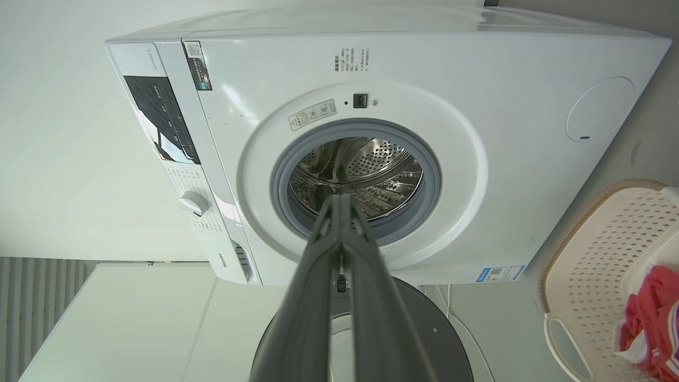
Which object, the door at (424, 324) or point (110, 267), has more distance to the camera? point (110, 267)
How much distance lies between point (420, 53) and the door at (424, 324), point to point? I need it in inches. approximately 21.2 inches
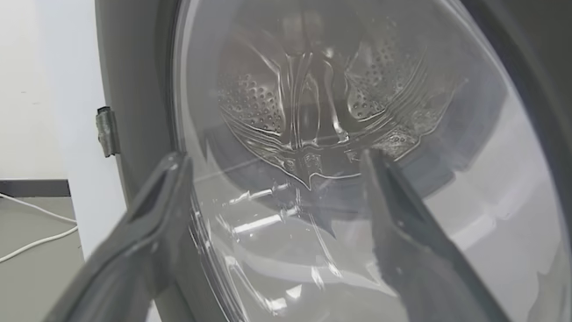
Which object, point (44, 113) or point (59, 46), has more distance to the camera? point (44, 113)
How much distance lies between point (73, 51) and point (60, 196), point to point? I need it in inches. approximately 34.5 inches
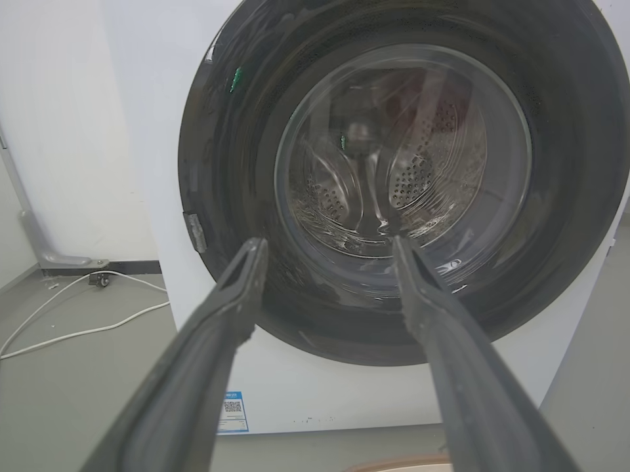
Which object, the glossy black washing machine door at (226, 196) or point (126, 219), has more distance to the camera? point (126, 219)
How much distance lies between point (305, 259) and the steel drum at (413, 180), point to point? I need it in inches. approximately 6.9 inches
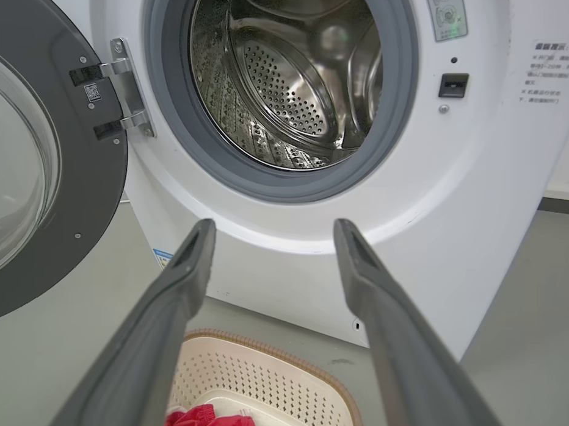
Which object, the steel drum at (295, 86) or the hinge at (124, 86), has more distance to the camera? the steel drum
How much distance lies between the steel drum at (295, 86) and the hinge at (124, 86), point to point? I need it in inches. approximately 16.5 inches
